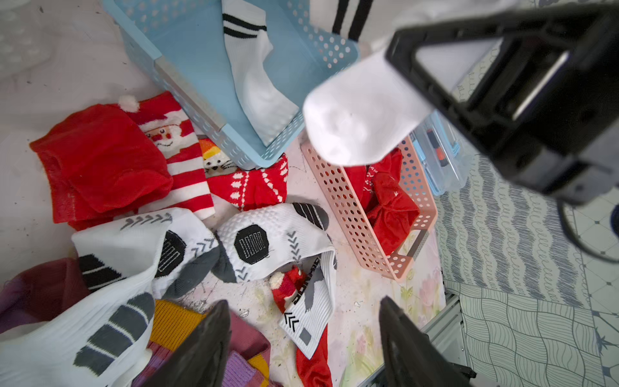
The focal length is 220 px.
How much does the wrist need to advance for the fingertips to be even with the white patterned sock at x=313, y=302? It's 6.4 inches.
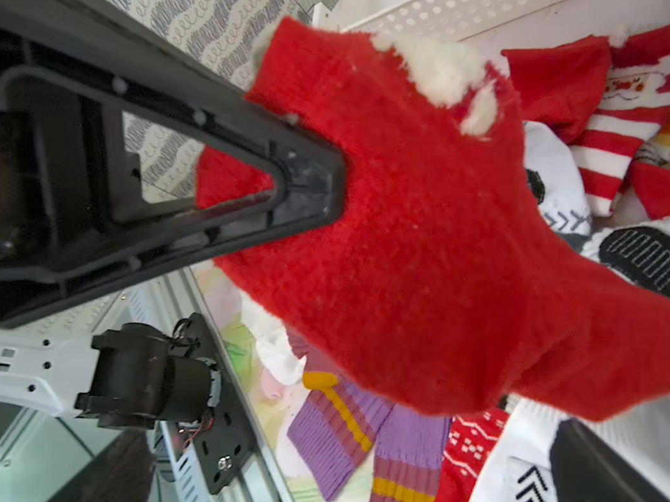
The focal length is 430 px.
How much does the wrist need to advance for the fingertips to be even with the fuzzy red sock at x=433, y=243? It's 0.7 inches.
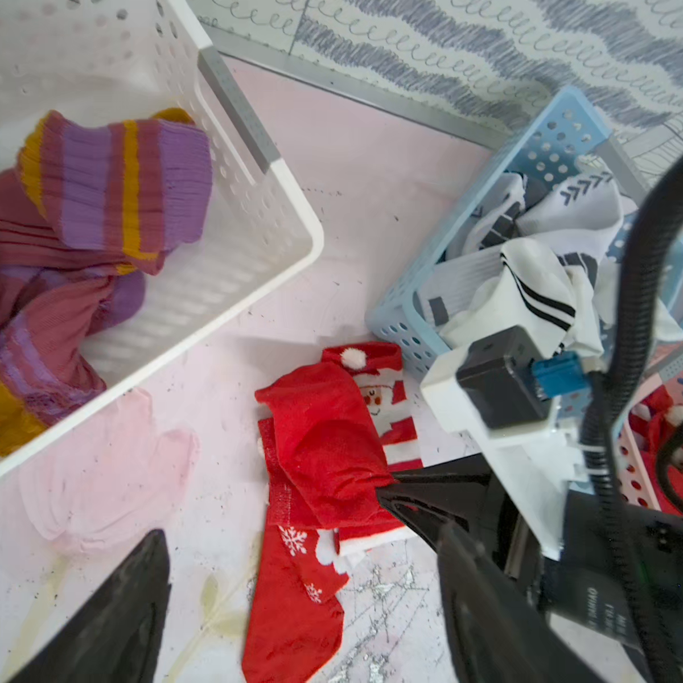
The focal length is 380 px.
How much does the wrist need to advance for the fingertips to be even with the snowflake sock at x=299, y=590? It's 4.4 inches.
